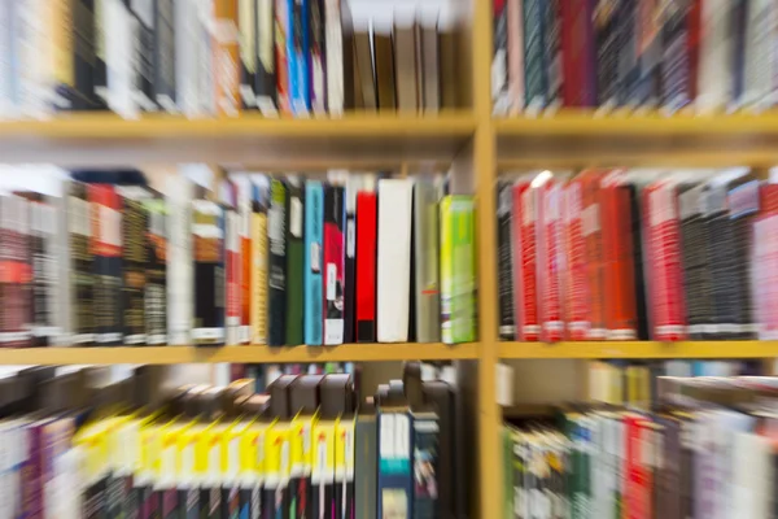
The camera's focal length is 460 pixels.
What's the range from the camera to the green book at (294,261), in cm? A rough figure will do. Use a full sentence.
The depth of the green book at (294,261) is 66 cm.
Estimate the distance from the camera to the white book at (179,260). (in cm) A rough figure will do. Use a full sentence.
The distance from the camera to the white book at (179,260) is 66 cm.
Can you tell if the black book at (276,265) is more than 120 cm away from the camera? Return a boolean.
false
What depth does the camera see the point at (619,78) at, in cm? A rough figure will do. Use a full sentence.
The picture puts the point at (619,78) at a depth of 69 cm.
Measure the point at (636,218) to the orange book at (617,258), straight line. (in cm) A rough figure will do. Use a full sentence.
The point at (636,218) and the orange book at (617,258) are 7 cm apart.
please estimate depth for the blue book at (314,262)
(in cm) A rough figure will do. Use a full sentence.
Seen from the camera, the blue book at (314,262) lies at a depth of 66 cm.
